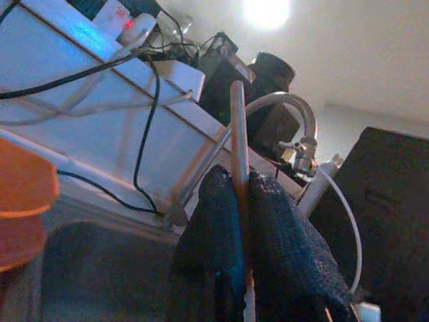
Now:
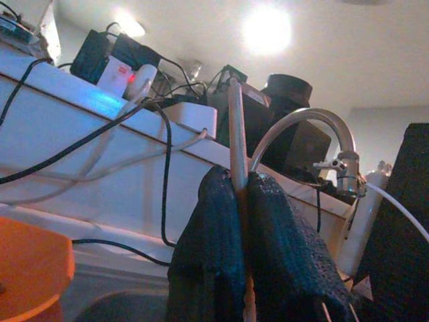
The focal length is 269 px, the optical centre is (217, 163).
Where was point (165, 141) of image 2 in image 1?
[152, 94]
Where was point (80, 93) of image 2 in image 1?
[77, 27]
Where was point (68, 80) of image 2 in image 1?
[66, 11]
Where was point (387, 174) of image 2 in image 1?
[338, 166]
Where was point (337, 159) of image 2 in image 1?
[299, 142]
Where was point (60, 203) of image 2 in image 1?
[39, 131]
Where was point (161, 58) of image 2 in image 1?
[160, 10]
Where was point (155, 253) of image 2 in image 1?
[124, 195]
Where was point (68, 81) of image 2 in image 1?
[65, 11]
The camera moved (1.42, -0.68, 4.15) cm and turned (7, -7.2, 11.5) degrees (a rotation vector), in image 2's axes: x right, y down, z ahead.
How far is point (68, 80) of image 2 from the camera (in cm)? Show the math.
Same point in image 1: (66, 11)
Lens distortion: small
With the camera's turn undone = (66, 11) rotated by (-7, 7.2, -11.5) degrees = (93, 85)
Disparity in x = 93 − 68 = 25 px
Pixels from centre = 93 − 217 = -124 px
Depth = (focal length × move right − pixels from centre × move ahead) ÷ disparity = (269 × 1.42 − (-124) × 4.15) ÷ 25 = (381.98 − (-514.6)) ÷ 25 = 896.58 ÷ 25 = 35.9 cm
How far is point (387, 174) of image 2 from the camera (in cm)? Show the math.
Same point in image 1: (338, 166)
Lens distortion: small
With the camera's turn undone = (338, 166) rotated by (-7, 7.2, -11.5) degrees = (383, 171)
Disparity in x = 383 − 387 = -4 px, too small to triangulate
Depth by eye ≈ 59.7 cm
